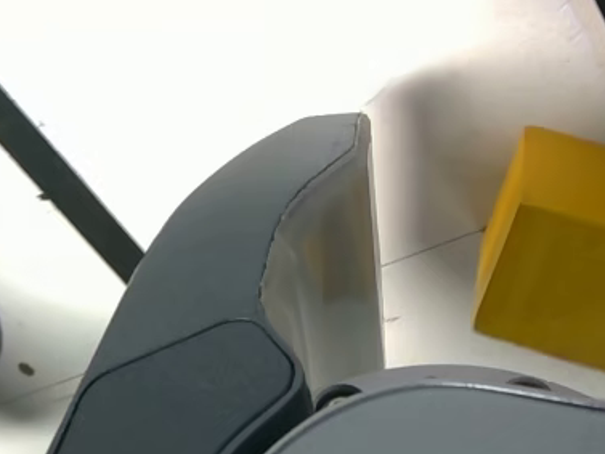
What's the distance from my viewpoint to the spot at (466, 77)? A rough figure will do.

Maybe 159 millimetres.

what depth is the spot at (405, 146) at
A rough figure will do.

Its depth is about 177 millimetres.

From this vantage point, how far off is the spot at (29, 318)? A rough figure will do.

281 millimetres.

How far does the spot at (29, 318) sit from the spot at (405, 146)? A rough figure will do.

I get 188 millimetres.

